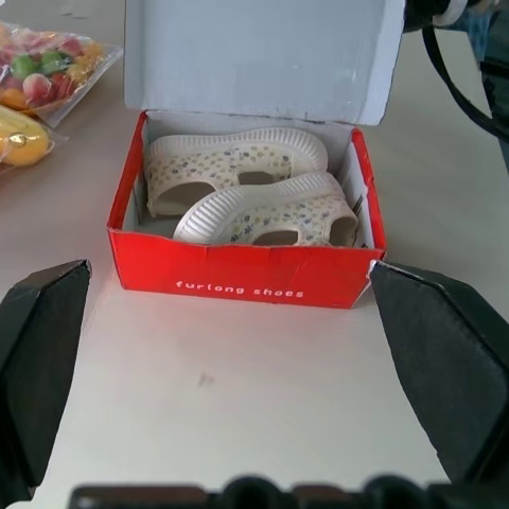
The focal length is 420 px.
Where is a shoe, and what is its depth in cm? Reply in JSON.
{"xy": [187, 167], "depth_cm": 35.8}
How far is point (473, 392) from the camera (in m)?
0.066
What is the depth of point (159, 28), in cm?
33.8
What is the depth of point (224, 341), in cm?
31.7
